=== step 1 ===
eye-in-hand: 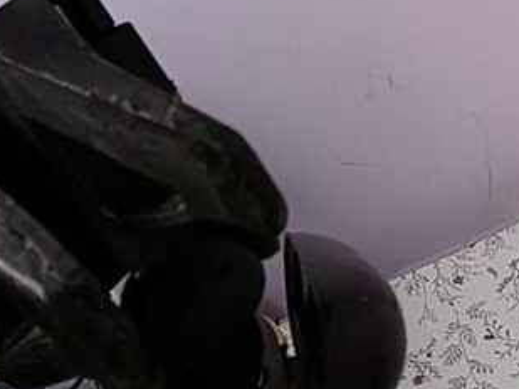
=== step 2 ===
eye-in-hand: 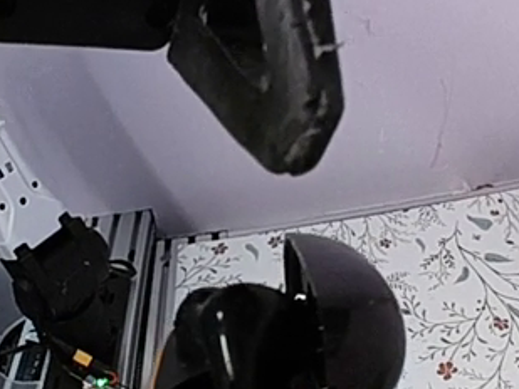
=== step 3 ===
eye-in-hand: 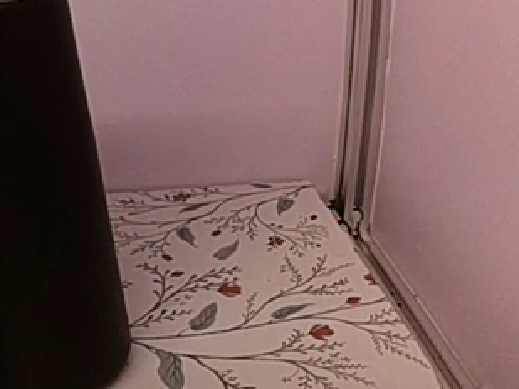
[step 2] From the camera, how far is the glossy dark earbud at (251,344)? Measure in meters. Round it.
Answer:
0.07 m
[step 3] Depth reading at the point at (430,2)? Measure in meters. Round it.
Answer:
0.41 m
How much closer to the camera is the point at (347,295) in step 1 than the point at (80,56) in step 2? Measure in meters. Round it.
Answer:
0.51 m
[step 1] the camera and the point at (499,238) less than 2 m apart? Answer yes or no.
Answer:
Yes
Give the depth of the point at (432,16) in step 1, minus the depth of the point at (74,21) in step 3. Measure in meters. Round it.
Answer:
0.16 m
